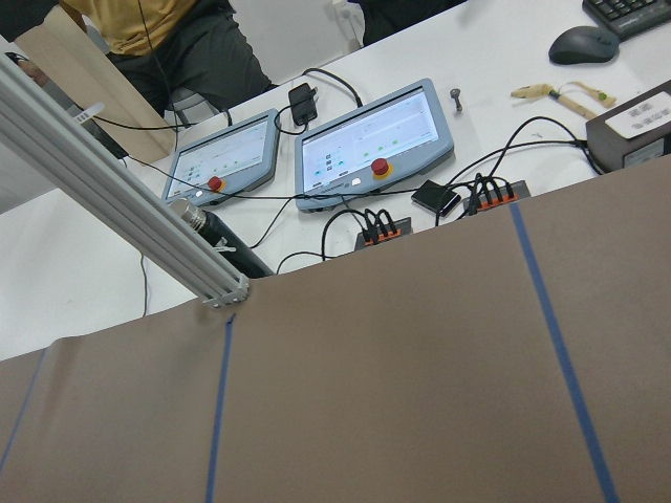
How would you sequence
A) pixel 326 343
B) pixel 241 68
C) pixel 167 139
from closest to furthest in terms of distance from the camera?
1. pixel 326 343
2. pixel 167 139
3. pixel 241 68

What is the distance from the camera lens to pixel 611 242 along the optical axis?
1.636 ft

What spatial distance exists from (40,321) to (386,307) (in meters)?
0.900

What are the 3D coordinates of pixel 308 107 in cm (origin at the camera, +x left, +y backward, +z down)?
(6.2, -107.5, -31.6)

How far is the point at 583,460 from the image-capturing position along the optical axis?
40.2 cm

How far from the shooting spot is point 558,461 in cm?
40.9

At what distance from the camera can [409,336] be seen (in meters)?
0.540

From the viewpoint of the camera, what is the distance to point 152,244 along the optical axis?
22.93 inches

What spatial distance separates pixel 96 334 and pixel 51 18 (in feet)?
2.337

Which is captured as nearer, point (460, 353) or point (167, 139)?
point (460, 353)

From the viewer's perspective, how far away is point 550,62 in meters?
0.840

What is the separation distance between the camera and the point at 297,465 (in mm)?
512

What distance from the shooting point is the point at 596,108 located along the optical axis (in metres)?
0.738

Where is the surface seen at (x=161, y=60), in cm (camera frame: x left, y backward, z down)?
(52.7, -146.2, -57.3)

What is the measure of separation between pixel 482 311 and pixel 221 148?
791mm

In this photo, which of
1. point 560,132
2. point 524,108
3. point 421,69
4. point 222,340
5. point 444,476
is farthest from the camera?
point 421,69

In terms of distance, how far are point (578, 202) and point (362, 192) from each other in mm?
361

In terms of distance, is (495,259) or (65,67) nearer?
(495,259)

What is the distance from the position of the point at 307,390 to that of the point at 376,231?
0.268 meters

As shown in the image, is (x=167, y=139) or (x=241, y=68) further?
(x=241, y=68)

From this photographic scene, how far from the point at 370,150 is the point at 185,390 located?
504 millimetres

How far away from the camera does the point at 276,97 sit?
3.904 ft

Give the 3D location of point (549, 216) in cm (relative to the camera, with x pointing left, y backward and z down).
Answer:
(-24.1, -54.8, -3.8)
